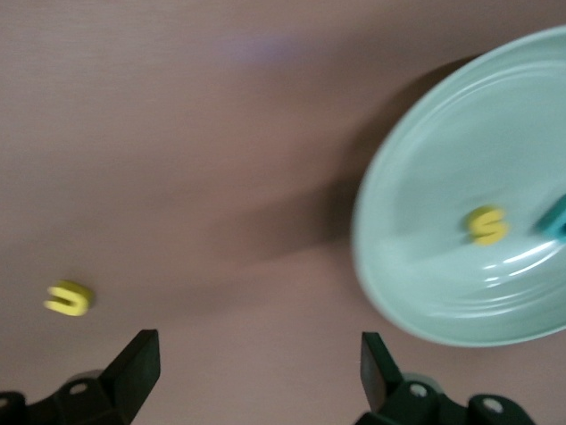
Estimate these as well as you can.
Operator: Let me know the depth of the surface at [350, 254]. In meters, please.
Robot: 0.235 meters
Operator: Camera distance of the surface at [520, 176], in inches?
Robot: 8.0 inches
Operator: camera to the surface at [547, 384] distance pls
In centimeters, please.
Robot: 29.7 centimeters
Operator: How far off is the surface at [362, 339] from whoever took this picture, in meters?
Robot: 0.140 meters
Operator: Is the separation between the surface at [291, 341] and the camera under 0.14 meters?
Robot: no
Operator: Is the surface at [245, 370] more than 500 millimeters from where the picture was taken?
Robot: no
